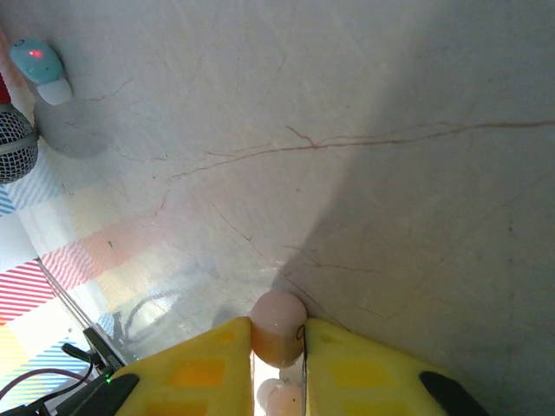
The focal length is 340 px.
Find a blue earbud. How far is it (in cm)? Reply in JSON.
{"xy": [39, 66], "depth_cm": 13.3}
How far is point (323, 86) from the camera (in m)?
0.061
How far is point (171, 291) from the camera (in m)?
0.161
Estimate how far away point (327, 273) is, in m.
0.081
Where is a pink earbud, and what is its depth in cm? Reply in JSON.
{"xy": [277, 325], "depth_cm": 8.5}
